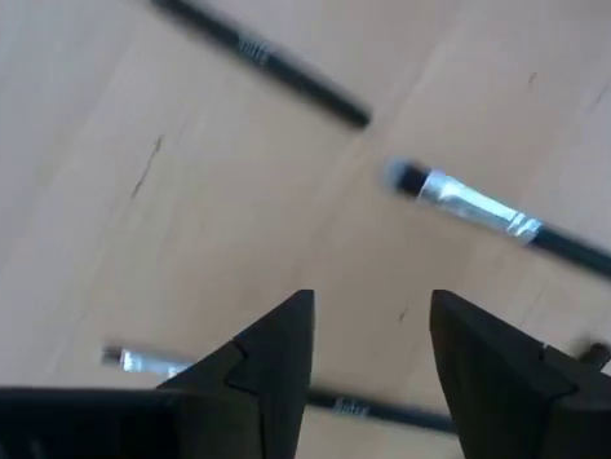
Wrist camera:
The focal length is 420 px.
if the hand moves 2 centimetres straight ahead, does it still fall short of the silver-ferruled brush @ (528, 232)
yes
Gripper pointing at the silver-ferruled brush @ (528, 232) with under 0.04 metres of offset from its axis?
no
